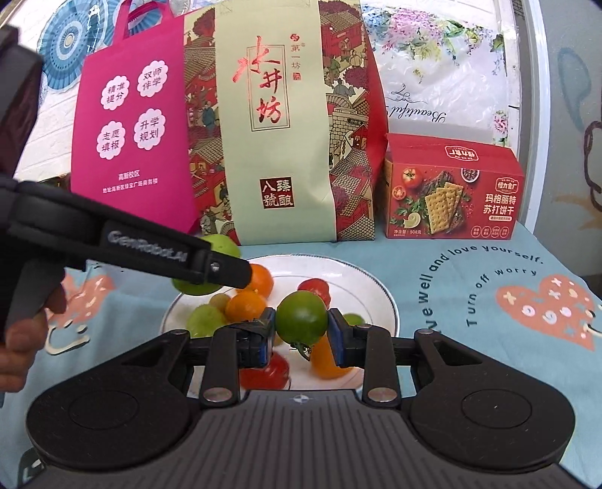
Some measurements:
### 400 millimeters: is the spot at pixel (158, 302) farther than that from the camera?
no

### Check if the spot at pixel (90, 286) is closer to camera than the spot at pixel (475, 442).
no

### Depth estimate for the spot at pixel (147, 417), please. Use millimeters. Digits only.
43

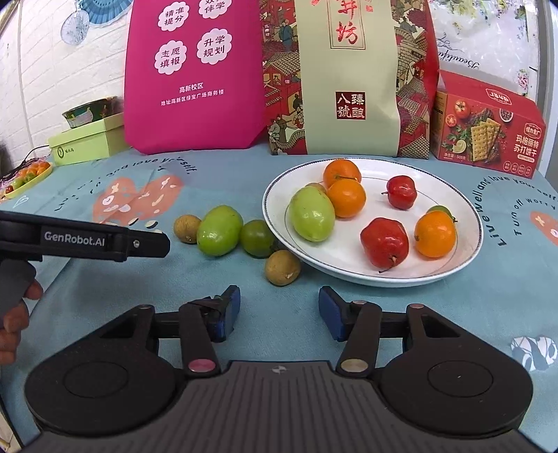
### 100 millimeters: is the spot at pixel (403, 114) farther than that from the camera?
yes

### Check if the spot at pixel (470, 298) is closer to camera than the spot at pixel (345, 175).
yes

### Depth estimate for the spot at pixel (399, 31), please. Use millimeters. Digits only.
259

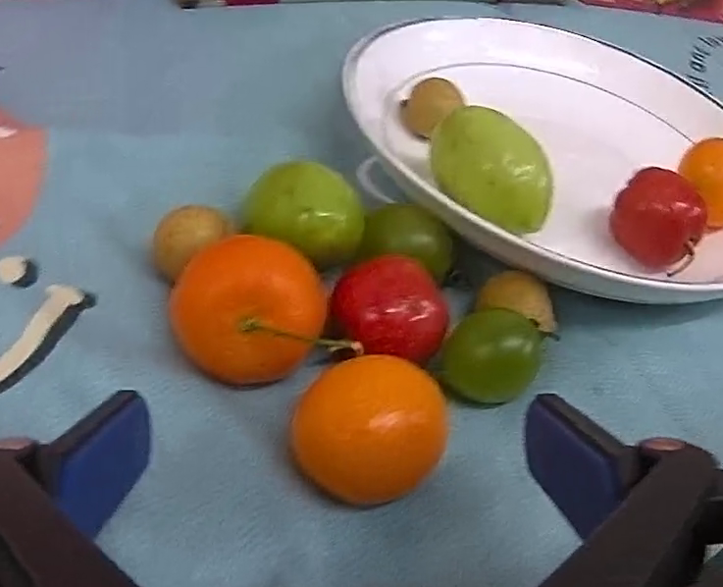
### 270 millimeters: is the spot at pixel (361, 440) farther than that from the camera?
no

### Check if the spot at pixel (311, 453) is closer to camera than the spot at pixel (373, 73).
yes

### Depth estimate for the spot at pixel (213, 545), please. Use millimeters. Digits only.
155

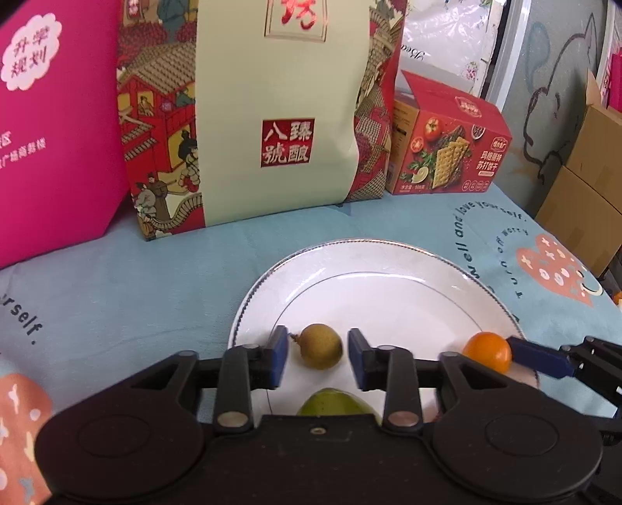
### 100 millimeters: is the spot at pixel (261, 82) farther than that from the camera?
yes

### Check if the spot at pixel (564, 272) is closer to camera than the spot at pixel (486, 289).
no

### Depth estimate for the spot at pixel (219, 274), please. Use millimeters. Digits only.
209

